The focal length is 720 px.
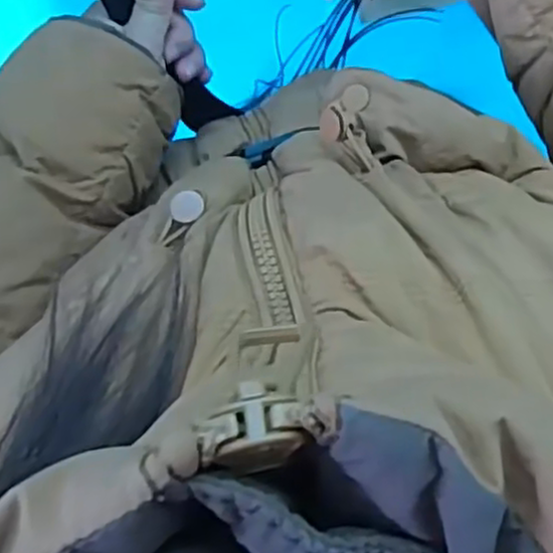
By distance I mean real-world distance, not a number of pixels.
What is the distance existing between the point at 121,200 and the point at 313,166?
153mm

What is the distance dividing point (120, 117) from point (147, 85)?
0.024 meters

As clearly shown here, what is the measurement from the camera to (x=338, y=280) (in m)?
0.223

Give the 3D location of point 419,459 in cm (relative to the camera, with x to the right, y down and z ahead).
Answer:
(1.8, 2.2, 9.5)

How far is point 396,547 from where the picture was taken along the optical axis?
0.340 ft

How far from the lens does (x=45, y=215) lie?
37.7 cm

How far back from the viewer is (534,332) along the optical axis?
0.687 feet

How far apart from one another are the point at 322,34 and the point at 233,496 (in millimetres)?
929

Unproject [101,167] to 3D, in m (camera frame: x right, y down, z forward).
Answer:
(-0.090, -0.060, 0.387)

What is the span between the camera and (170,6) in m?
0.407

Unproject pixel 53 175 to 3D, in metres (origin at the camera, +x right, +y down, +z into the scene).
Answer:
(-0.112, -0.054, 0.381)

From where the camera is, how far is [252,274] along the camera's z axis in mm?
237

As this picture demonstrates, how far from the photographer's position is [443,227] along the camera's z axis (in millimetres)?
250

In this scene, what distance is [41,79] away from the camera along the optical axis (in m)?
0.380

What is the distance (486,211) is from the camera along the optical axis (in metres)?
0.270
